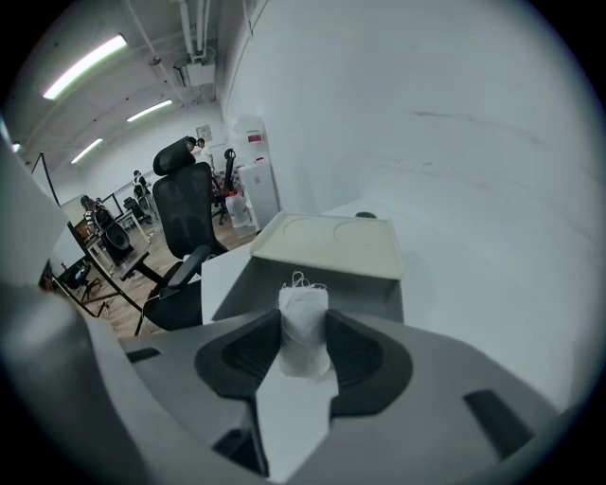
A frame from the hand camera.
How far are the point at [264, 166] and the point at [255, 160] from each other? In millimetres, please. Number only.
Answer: 104
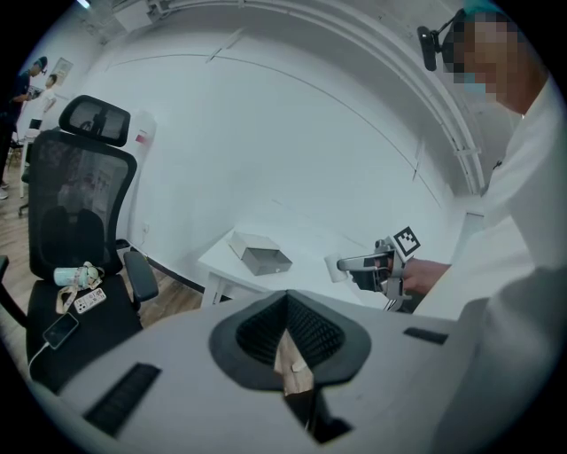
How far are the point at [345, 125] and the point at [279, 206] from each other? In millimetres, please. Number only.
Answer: 910
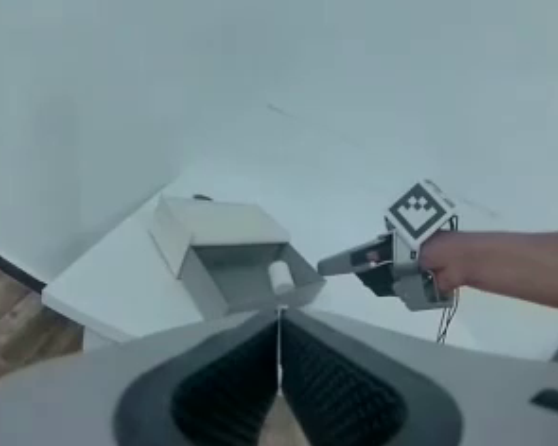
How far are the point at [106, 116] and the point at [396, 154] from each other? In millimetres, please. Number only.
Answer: 900
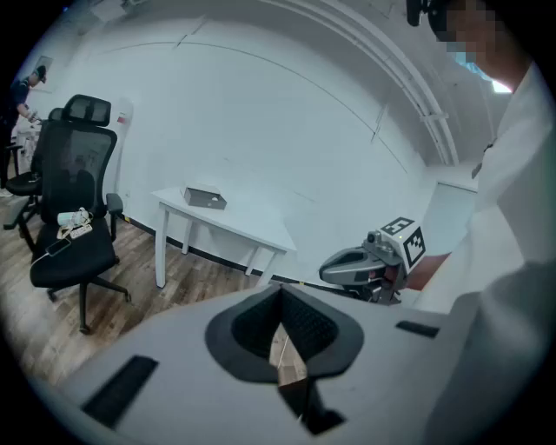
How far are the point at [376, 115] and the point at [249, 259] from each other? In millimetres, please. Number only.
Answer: 2238
